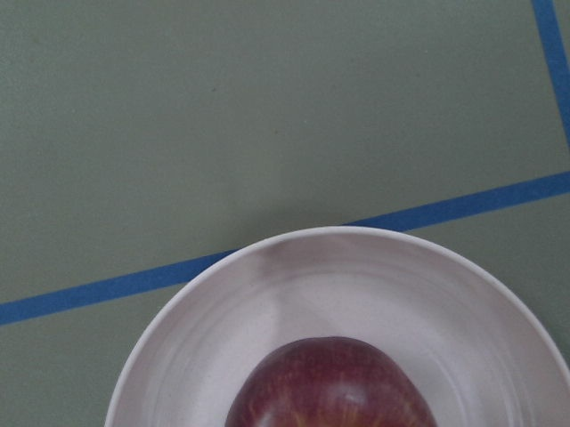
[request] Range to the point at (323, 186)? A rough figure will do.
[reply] 8 in
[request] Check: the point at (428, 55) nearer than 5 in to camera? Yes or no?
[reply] no
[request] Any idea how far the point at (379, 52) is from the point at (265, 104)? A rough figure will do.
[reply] 2 in
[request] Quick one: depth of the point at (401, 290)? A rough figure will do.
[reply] 7 in
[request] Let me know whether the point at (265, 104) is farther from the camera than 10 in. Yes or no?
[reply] no
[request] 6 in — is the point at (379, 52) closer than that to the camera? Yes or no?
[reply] no
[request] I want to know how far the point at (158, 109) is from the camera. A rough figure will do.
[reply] 8 in
